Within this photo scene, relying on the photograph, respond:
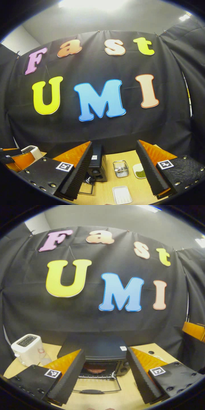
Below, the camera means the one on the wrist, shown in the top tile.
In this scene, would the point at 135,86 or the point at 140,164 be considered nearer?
the point at 140,164

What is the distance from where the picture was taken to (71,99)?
2.070 ft

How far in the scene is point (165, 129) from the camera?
583 millimetres

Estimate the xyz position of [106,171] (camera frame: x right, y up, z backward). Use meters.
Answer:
(0.007, -0.428, -0.364)

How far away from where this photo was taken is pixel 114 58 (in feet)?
2.080

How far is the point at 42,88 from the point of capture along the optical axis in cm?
63.0

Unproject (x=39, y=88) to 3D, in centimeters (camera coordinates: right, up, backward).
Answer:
(-53.6, 13.9, -62.8)

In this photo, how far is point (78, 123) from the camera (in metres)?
0.624

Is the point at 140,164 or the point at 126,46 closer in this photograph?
the point at 140,164

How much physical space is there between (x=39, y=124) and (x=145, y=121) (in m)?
0.863

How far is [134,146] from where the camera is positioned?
601 mm

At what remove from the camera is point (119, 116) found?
0.618 meters

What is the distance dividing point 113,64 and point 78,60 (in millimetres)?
277

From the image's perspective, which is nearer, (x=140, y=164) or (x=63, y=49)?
(x=140, y=164)

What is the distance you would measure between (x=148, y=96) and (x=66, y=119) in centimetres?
63.8

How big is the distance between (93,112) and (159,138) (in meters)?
0.596

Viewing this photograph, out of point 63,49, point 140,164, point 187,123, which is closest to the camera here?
point 140,164

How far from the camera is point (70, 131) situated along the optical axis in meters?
0.621

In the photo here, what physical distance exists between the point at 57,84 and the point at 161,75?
0.850 m

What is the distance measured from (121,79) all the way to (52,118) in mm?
628

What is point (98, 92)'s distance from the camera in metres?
0.628

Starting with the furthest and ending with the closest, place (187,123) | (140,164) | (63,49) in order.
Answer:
(63,49) → (187,123) → (140,164)

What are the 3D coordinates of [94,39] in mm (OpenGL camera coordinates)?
(-95, 657, -648)
